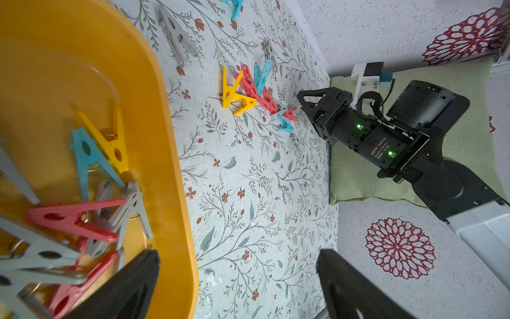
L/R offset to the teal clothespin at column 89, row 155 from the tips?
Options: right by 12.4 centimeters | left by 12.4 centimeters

left by 12.4 centimeters

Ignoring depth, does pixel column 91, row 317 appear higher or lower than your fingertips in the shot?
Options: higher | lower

lower

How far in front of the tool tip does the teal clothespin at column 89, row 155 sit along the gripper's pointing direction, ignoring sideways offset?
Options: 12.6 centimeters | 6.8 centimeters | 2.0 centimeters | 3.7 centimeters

6.8 centimeters

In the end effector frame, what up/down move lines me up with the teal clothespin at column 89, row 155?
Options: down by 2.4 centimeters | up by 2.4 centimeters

up by 2.4 centimeters

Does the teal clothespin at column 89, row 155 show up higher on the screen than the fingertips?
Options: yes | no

yes

